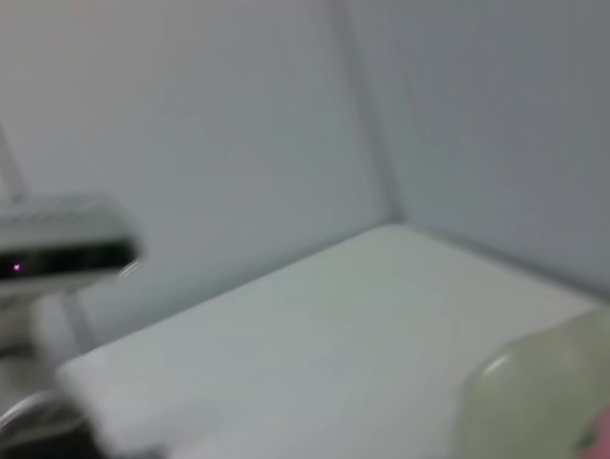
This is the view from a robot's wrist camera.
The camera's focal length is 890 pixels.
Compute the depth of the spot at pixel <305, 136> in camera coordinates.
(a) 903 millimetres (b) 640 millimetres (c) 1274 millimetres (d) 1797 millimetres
(a)
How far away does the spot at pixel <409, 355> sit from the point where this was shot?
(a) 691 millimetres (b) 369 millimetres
(a)
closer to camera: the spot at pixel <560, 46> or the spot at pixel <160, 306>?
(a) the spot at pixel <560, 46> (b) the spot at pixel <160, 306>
(a)
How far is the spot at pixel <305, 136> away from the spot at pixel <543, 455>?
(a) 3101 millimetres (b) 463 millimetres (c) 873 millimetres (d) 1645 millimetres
(b)
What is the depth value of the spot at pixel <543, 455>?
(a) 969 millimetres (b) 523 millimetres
(b)
